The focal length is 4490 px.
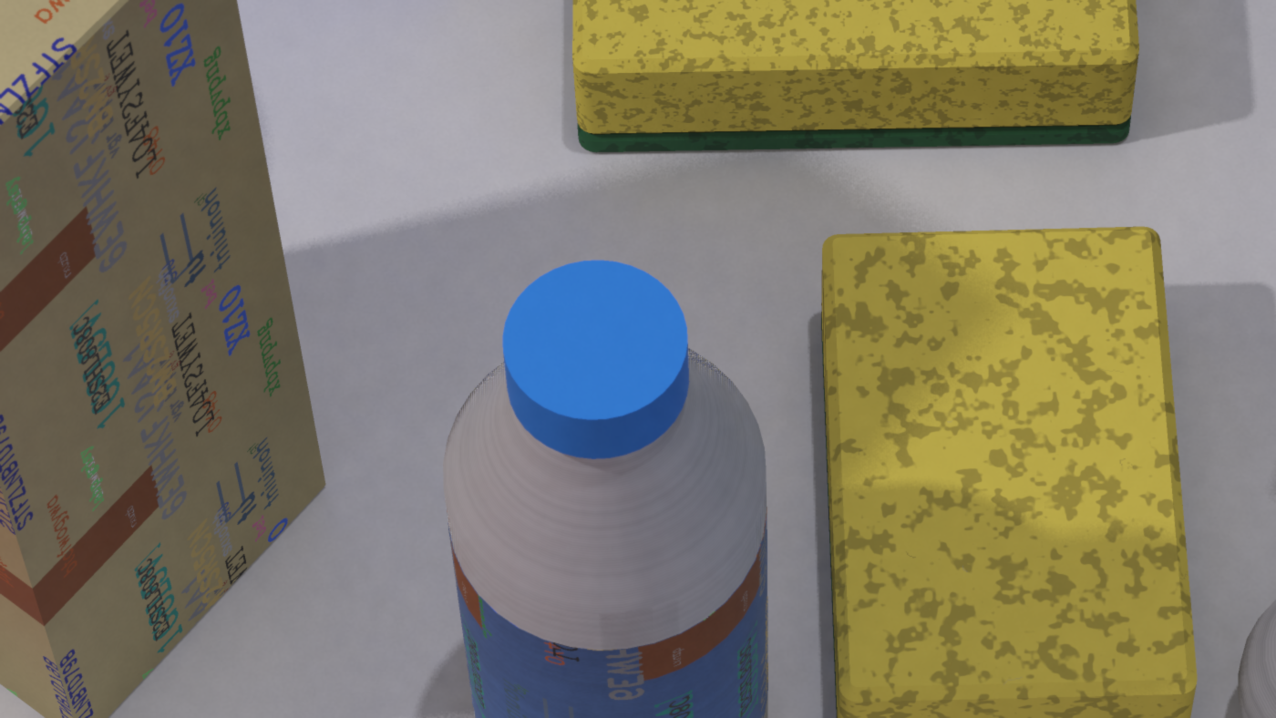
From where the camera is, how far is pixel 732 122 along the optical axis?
0.902 meters

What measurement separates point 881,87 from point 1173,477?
0.351 ft

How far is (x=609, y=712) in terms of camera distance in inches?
30.80

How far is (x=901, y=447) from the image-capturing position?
0.840 m

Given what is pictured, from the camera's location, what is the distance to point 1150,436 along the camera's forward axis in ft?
2.756

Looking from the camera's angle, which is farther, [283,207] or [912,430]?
[283,207]

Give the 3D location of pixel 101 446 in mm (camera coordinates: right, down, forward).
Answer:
(-94, 15, 783)

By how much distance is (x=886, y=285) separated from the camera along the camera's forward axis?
2.816 ft

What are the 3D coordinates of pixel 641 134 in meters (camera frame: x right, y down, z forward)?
(0.001, -0.045, 0.907)

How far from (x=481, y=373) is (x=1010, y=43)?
0.123m

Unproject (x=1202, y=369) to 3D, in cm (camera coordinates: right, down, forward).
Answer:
(11.1, 0.2, 88.3)

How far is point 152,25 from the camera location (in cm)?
71.4

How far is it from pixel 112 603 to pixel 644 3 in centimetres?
16.6

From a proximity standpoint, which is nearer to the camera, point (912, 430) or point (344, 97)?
point (912, 430)

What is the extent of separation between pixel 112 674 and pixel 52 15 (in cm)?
18.0

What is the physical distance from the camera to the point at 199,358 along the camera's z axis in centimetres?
79.6

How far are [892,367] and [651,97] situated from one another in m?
0.083

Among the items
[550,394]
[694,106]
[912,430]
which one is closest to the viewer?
[550,394]

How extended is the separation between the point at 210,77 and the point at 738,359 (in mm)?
179

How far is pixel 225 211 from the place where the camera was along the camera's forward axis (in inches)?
30.39

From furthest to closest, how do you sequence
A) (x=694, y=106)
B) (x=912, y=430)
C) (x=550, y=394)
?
(x=694, y=106) > (x=912, y=430) > (x=550, y=394)

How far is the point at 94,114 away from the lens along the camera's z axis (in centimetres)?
71.4

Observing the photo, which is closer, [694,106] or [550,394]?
[550,394]
